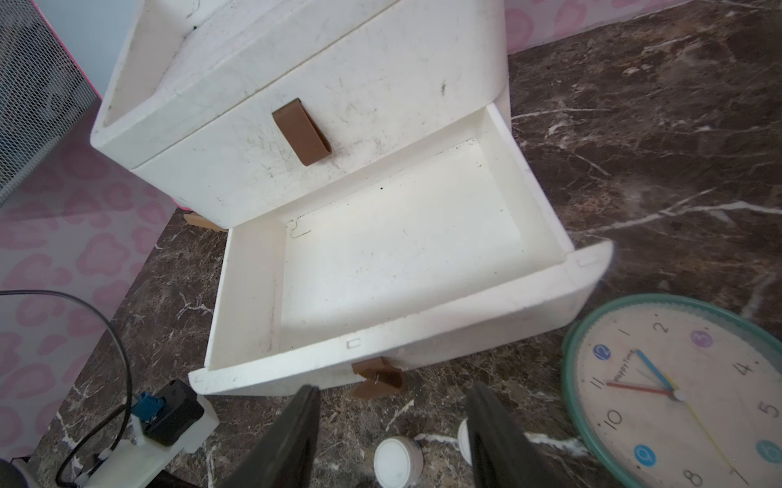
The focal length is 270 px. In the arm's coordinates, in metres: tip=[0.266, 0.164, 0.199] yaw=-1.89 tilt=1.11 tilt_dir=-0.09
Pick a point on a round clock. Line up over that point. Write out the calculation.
Round clock: pixel (677, 380)
Going straight down, the gripper lands at: (477, 427)
Error right in the picture ≈ 0.136 m
Error up in the picture ≈ 0.022 m
Picture right, in the arm's axes = (cos(yaw), sin(yaw)) = (cos(-1.89), sin(-1.89)) = (-0.314, -0.949)
Picture up, in the arm's axes = (-sin(yaw), cos(yaw)) = (0.949, -0.314)
Move = error right × picture right + error up × picture up = 0.136 × (-0.314, -0.949) + 0.022 × (0.949, -0.314) = (-0.022, -0.136) m
Goal = tip + move = (0.266, 0.164) + (-0.022, -0.136) = (0.244, 0.028) m
Distance to move = √((-0.022)² + (-0.136)²) = 0.138 m
Lined up before moving (within 0.02 m)? 0.138 ≥ 0.02, so no
